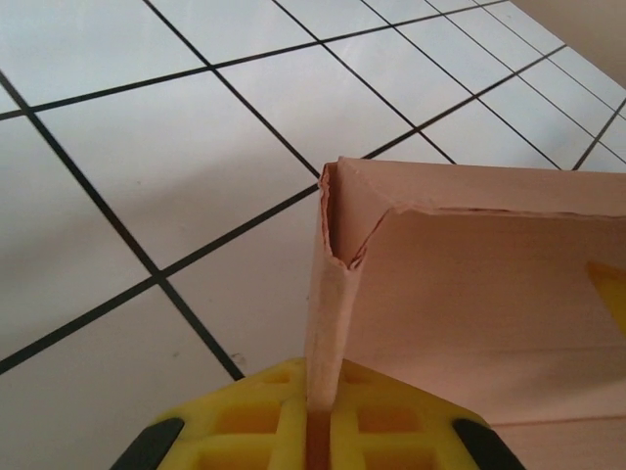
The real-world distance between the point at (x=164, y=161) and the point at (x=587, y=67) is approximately 21.3 inches.
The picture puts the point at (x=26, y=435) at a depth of 4.4 inches.
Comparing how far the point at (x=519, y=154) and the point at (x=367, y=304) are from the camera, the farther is the point at (x=519, y=154).
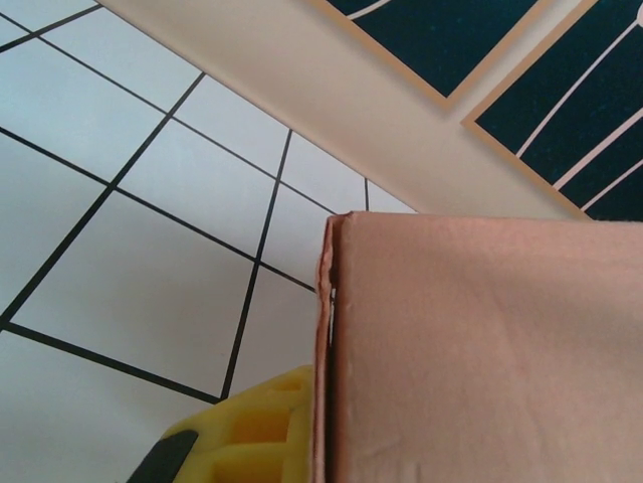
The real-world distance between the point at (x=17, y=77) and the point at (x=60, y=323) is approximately 6.7 inches.
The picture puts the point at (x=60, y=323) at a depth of 6.8 inches.
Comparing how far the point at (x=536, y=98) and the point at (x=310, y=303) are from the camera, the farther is the point at (x=536, y=98).
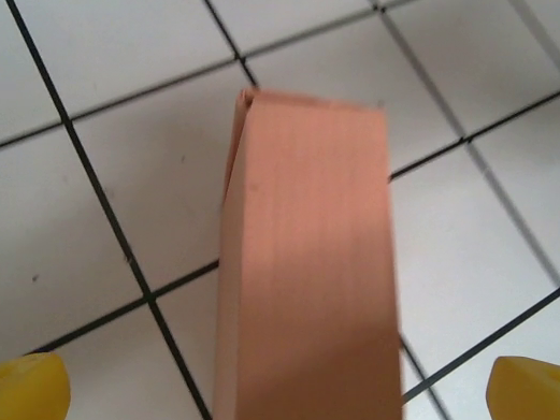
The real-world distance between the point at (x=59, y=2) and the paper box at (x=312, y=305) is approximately 9.0 inches.
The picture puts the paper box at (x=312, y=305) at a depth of 4.3 inches.
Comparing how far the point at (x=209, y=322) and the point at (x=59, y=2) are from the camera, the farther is the point at (x=59, y=2).
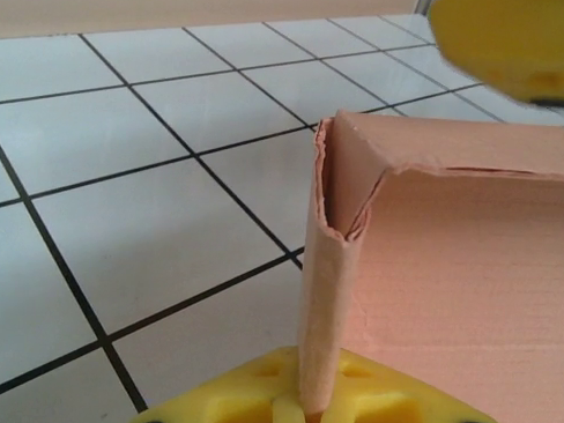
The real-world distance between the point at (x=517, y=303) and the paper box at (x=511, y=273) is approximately 0.4 inches.
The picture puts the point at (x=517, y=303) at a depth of 4.5 inches.
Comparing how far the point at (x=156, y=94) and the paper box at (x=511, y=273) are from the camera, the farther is the point at (x=156, y=94).
